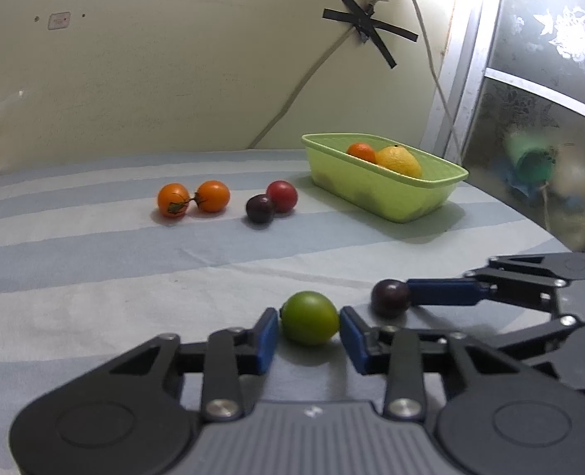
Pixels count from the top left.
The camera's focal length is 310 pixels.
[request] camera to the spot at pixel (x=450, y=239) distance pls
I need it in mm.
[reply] Around 286 millimeters.
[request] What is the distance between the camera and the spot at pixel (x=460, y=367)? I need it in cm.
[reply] Around 7.0 centimeters.
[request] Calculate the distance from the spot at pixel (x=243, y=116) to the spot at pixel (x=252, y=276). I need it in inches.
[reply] Around 13.7 inches.
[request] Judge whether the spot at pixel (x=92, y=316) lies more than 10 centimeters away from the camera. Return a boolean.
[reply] True
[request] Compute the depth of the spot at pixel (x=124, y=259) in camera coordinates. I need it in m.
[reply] Around 0.194 meters.
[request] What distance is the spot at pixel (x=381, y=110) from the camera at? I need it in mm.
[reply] Around 576 millimeters.
